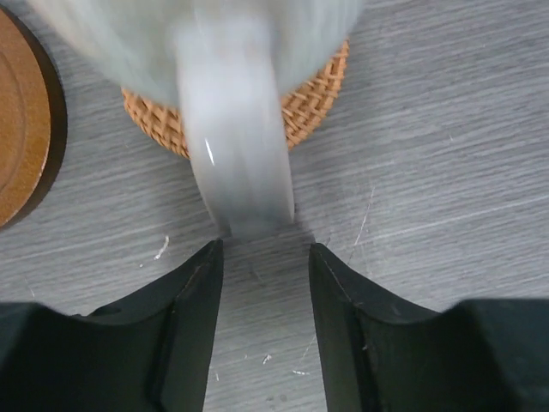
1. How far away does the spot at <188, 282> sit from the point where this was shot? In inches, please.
Approximately 3.8 inches
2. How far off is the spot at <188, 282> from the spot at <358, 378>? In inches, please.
Approximately 2.1 inches
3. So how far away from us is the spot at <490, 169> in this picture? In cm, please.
Approximately 15.0 centimetres
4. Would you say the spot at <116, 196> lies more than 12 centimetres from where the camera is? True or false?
True
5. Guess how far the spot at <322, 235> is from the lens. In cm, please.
Approximately 15.2 centimetres
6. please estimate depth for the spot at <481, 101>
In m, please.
Approximately 0.146 metres
